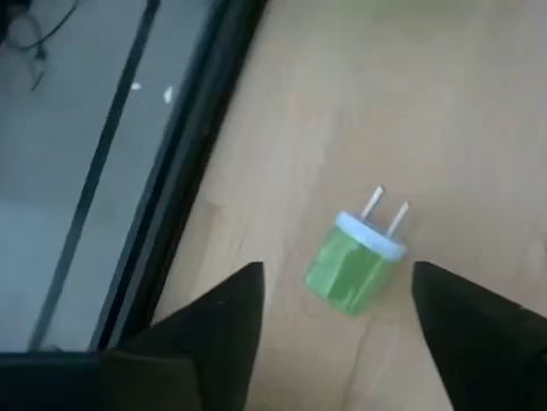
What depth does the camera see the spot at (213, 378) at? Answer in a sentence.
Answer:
The depth is 66 mm.
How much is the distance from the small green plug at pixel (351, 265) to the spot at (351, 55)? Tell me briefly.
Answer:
About 101 mm.
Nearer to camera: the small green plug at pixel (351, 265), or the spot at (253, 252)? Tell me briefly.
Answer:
Looks like the small green plug at pixel (351, 265).
